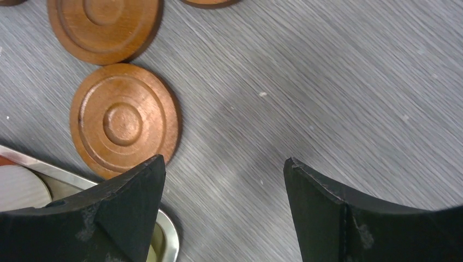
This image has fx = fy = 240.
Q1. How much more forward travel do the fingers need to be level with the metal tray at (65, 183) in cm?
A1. 3.2 cm

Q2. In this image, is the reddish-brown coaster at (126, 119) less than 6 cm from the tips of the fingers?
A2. no

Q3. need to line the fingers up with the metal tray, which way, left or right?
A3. left

